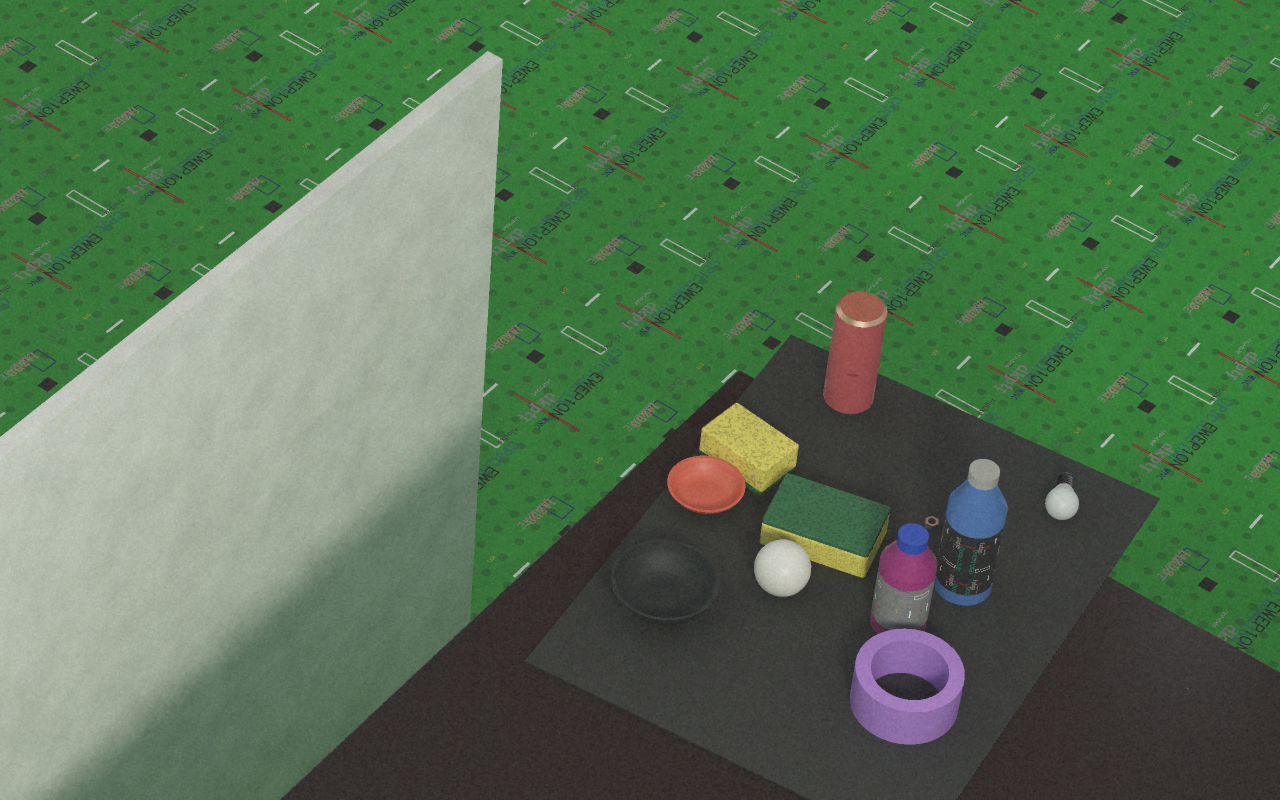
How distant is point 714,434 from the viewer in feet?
12.772

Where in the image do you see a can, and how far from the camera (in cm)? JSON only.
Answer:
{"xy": [855, 352], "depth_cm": 391.4}

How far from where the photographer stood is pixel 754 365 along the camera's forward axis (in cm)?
511.6

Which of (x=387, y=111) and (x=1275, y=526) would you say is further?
(x=387, y=111)

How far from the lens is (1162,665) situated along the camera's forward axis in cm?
376.9

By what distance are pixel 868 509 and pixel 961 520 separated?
0.140 metres

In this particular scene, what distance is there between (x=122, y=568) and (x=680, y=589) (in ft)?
1.843

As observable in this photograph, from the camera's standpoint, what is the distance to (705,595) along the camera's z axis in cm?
377.0

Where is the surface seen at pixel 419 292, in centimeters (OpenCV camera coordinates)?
(-23.6, -11.5, 408.8)

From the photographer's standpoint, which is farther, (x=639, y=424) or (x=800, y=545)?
(x=639, y=424)

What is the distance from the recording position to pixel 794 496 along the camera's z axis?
151.28 inches

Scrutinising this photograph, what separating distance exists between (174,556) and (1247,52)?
7.637ft

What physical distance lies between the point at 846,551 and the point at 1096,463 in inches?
50.93

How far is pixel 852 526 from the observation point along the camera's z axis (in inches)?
150.35

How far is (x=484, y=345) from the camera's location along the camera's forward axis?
4.284 m

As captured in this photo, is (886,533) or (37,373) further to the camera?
(37,373)

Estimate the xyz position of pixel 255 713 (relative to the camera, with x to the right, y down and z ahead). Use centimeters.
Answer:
(-42.8, 34.9, 424.3)

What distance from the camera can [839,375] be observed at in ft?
12.939
